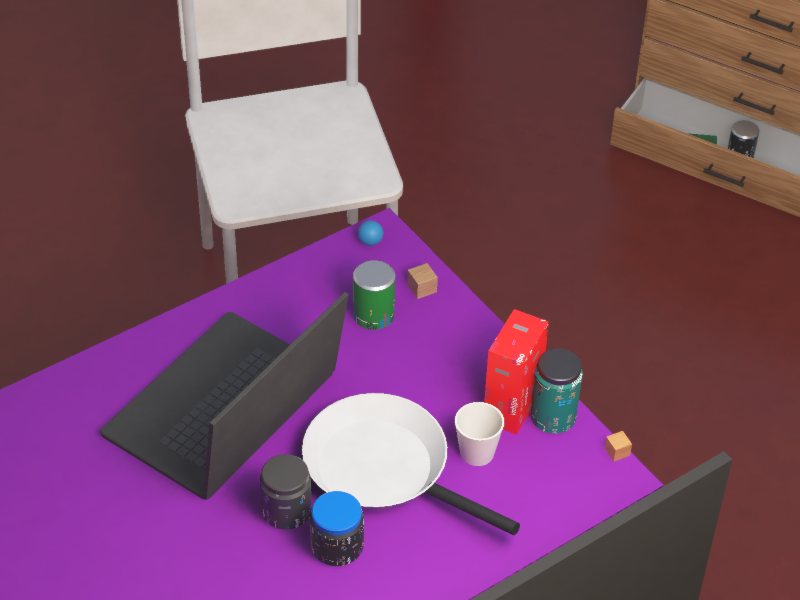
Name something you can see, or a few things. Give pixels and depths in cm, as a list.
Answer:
- cube (422, 281): 326.4 cm

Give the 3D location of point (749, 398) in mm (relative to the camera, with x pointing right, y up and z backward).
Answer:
(830, -234, -4298)

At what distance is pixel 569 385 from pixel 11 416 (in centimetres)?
94.9

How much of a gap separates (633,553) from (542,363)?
366mm

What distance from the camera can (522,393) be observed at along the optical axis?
300.6cm

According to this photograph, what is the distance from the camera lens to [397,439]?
10.034 feet

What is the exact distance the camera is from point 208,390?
10.220 feet

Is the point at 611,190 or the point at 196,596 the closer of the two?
the point at 196,596

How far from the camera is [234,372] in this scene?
314.3 centimetres

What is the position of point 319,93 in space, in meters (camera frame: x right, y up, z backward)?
(-0.193, 0.494, -4.329)

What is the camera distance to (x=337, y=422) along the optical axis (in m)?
3.064

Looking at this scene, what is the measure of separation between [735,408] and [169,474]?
1742 millimetres

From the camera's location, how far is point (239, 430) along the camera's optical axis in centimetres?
290.8

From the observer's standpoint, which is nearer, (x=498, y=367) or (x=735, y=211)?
(x=498, y=367)

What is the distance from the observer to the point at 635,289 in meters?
4.539

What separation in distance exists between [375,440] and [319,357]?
0.169m

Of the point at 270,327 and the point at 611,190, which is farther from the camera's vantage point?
the point at 611,190

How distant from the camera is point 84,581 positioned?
2855mm
